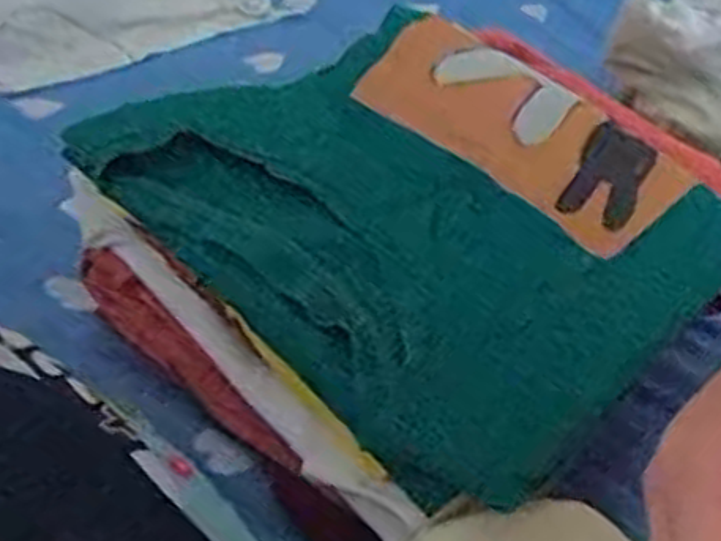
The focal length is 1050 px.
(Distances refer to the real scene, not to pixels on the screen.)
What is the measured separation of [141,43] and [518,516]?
54.2 centimetres

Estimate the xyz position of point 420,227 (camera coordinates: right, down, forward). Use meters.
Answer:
(0.029, -0.020, 0.492)

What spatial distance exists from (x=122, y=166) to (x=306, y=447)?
0.507 ft

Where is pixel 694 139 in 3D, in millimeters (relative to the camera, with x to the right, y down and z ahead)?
(207, -82, 630)

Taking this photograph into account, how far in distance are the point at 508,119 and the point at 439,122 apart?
0.121 ft

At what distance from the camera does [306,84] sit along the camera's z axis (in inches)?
22.92

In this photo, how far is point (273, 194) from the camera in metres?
0.49

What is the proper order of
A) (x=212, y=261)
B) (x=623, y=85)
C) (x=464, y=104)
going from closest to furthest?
1. (x=212, y=261)
2. (x=464, y=104)
3. (x=623, y=85)

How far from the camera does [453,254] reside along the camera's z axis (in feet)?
1.59

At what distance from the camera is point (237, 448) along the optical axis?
1.651 ft

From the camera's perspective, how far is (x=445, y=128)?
551 millimetres

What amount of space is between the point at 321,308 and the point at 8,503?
17.0cm

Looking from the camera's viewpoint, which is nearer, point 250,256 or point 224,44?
point 250,256

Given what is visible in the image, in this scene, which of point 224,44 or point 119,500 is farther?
point 224,44

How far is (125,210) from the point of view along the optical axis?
487 millimetres

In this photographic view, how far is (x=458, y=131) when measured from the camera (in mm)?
548

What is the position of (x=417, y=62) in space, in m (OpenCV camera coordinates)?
(0.032, -0.115, 0.585)

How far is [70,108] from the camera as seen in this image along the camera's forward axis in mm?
767

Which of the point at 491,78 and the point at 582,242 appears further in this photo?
the point at 491,78

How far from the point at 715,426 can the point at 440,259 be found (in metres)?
0.24

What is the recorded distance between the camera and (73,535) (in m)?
0.32

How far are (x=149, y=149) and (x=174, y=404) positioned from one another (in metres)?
0.12

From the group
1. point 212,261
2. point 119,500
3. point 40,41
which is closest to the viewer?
point 119,500
